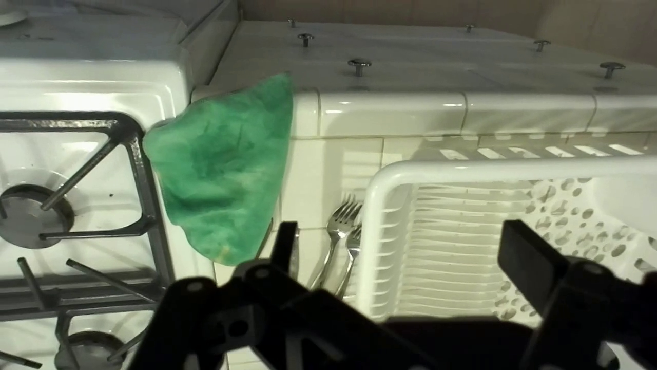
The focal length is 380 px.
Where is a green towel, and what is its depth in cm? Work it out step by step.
Location: (217, 150)
Edge pixels: (211, 97), (262, 240)
Size in the image = sqrt((262 - 211)^2 + (240 - 97)^2) = 152 px
Actual size ≈ 15.8 cm
Depth = focal length * actual size / size in the image = 380 * 15.8 / 152 = 39.5 cm
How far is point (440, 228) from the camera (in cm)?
45.2
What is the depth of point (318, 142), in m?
0.392
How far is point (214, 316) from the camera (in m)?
0.105
